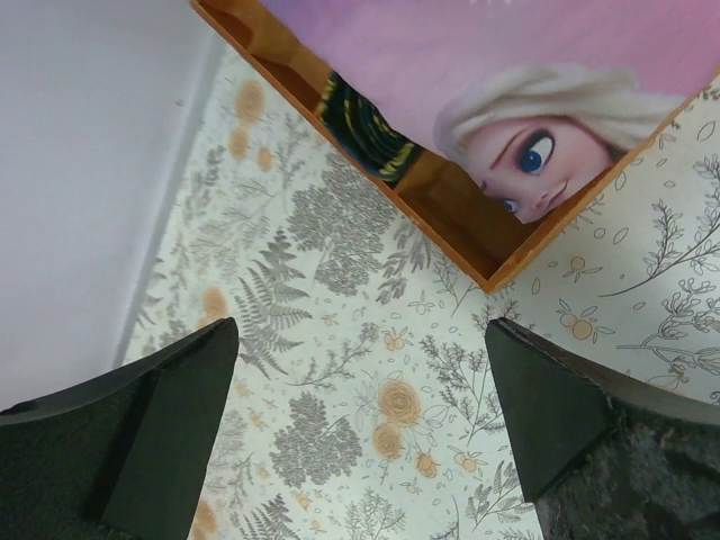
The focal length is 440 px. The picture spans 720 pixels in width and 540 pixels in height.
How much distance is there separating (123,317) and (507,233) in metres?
0.533

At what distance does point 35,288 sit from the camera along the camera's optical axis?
0.481m

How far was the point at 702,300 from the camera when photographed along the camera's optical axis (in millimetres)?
242

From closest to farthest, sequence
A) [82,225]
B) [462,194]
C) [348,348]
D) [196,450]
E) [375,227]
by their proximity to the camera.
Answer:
[196,450]
[462,194]
[375,227]
[348,348]
[82,225]

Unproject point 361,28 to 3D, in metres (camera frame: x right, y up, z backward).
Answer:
(-0.001, 0.133, -0.236)

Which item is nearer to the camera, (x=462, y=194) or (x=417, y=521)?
(x=462, y=194)

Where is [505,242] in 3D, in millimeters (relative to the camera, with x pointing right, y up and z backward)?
(95, 22, -295)

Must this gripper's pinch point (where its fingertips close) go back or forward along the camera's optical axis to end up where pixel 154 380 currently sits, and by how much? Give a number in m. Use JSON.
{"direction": "back", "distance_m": 0.056}

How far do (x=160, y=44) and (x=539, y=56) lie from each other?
366 millimetres

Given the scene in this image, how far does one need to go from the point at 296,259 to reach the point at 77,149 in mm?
237

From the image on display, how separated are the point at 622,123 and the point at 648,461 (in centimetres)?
16.3

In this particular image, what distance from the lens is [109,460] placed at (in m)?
0.076

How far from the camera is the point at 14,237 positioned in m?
0.428

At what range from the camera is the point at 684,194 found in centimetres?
23.9

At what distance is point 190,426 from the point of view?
0.363 feet

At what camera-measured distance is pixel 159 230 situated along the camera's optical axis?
0.525m

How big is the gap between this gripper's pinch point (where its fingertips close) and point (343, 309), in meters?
0.236

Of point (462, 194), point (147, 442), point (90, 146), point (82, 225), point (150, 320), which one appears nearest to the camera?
point (147, 442)

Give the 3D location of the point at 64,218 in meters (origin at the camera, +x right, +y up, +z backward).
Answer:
(-0.311, 0.059, -0.453)

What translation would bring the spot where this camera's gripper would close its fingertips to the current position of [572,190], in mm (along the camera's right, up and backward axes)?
(102, 60, -65)

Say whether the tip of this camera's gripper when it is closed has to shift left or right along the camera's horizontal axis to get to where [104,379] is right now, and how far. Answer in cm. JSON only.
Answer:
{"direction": "left", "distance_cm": 5.5}

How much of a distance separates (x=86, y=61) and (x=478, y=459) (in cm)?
46.1

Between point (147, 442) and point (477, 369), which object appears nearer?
point (147, 442)

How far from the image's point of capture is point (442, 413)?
0.345 m

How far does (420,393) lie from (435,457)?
0.177ft

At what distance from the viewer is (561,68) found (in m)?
0.184

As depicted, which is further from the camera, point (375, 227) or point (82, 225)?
point (82, 225)
